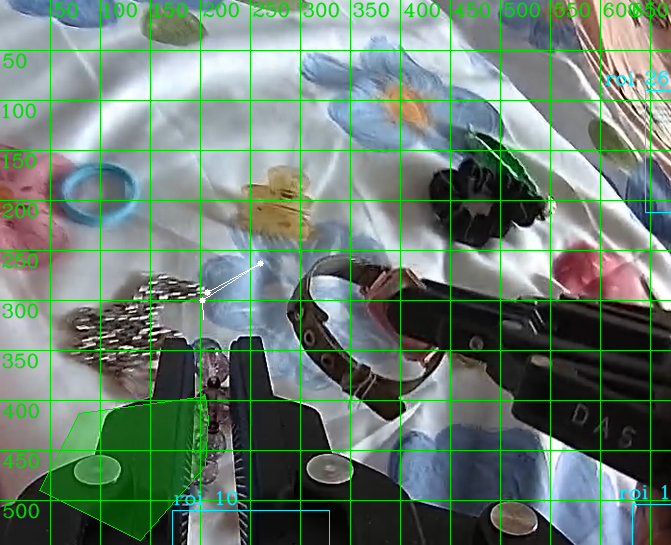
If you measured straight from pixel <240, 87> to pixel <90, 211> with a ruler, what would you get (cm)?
about 14.6 centimetres
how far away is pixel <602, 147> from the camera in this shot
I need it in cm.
about 63.4 centimetres
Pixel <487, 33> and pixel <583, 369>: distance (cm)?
about 62.0 centimetres
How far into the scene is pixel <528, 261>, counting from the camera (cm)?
about 39.7 centimetres
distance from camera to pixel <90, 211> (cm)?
about 28.1 centimetres
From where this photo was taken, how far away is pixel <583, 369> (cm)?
about 15.8 centimetres
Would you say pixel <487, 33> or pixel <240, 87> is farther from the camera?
pixel <487, 33>
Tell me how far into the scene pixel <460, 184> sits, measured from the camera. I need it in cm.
about 38.1 centimetres
